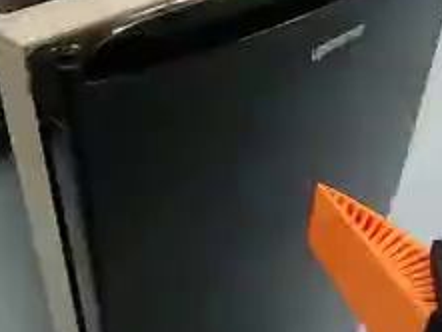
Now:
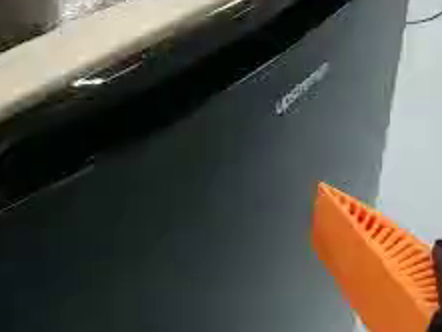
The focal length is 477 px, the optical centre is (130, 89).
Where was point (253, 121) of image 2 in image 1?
[293, 61]
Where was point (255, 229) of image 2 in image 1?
[286, 156]
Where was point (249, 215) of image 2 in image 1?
[282, 142]
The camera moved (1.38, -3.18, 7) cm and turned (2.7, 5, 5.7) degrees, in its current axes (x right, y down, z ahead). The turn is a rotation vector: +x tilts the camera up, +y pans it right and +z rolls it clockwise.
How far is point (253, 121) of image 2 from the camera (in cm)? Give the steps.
In image 1: (293, 61)
Lens distortion: small
Without the rotation = (293, 61) rotated by (-2.7, -5, -5.7) degrees = (245, 70)
Disparity in y = 70 - 121 = -51 px
Pixels from centre = 70 - 89 = -19 px
Depth = (focal length * move down - pixels from centre * move ahead) / disparity = (477 * (-3.18) - (-19) * 7) / (-51) = (-1516.86 - (-133)) / (-51) = -1383.86 / (-51) = 27.1 cm
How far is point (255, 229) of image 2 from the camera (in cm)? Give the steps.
In image 1: (286, 156)
Lens distortion: small
Without the rotation = (286, 156) rotated by (-2.7, -5, -5.7) degrees = (249, 164)
Disparity in y = 164 - 229 = -65 px
Pixels from centre = 164 - 89 = 75 px
Depth = (focal length * move down - pixels from centre * move ahead) / disparity = (477 * (-3.18) - 75 * 7) / (-65) = (-1516.86 - 525) / (-65) = -2041.86 / (-65) = 31.4 cm
